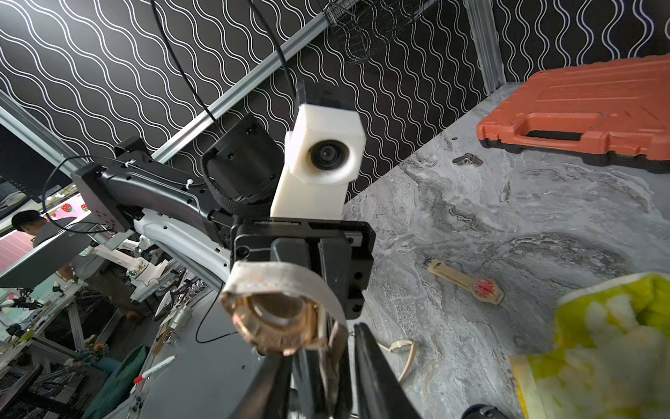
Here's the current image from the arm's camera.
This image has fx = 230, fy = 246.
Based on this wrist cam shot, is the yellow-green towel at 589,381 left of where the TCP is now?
No
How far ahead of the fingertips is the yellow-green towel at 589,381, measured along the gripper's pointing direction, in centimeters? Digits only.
6.4
